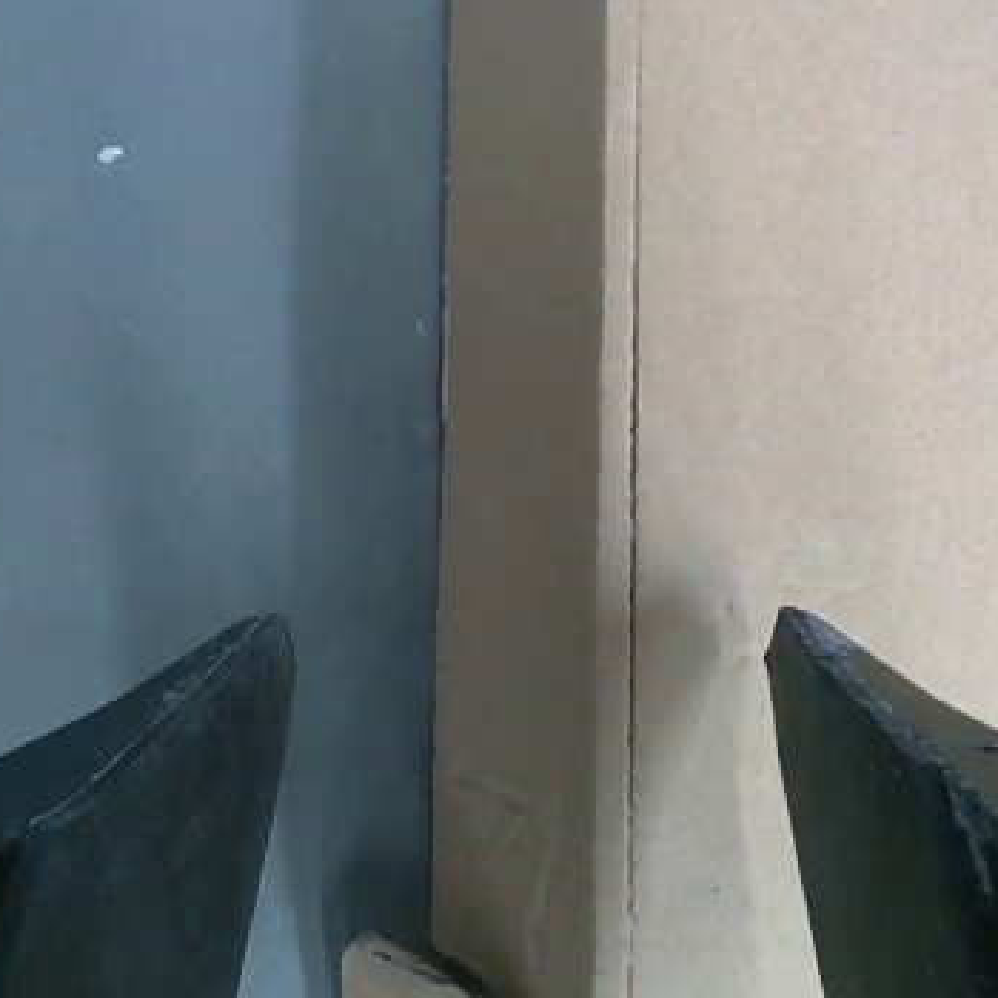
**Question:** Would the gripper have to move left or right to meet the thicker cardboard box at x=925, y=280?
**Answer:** right

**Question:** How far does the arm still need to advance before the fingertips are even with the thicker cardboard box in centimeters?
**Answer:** 6.2 cm

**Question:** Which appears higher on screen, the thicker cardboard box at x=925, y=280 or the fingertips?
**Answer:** the thicker cardboard box at x=925, y=280

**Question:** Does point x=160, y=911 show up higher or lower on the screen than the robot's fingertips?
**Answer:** lower

